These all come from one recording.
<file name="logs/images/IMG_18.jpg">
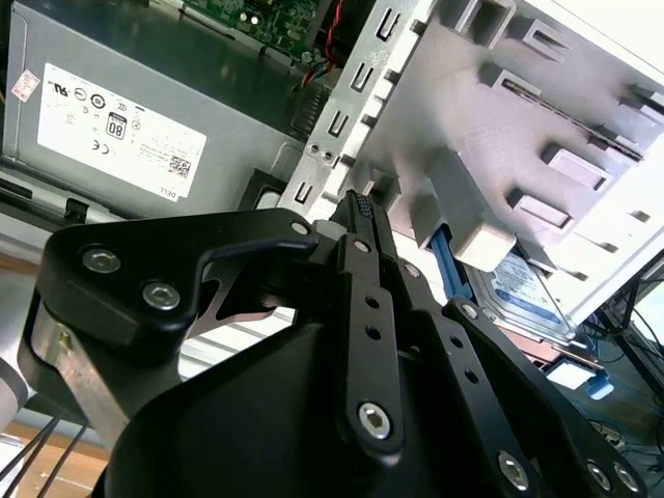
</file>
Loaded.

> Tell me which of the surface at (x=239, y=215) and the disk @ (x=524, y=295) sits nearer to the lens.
the surface at (x=239, y=215)
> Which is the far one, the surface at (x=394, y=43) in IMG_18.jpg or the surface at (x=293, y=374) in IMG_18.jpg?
the surface at (x=394, y=43) in IMG_18.jpg
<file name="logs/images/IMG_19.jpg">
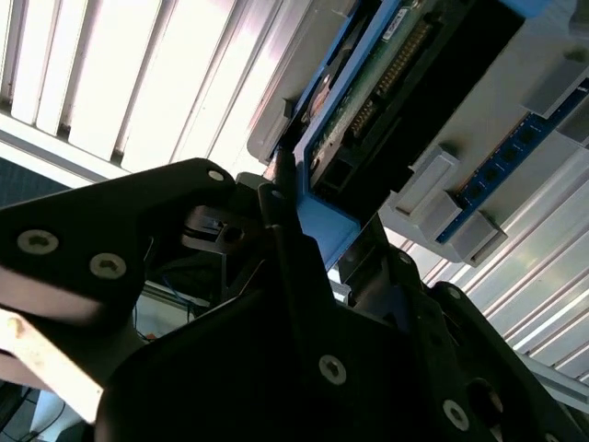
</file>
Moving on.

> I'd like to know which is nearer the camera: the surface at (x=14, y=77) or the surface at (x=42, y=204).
the surface at (x=42, y=204)
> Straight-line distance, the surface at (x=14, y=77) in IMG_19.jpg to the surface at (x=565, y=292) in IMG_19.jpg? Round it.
approx. 48 cm
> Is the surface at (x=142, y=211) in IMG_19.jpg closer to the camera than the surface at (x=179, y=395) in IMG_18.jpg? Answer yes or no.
no
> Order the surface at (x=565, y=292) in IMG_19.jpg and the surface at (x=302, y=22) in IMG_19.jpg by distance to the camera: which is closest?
the surface at (x=302, y=22) in IMG_19.jpg
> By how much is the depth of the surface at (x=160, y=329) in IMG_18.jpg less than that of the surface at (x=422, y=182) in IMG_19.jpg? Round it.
20 cm
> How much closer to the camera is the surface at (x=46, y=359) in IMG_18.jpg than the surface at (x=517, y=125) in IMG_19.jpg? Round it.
17 cm
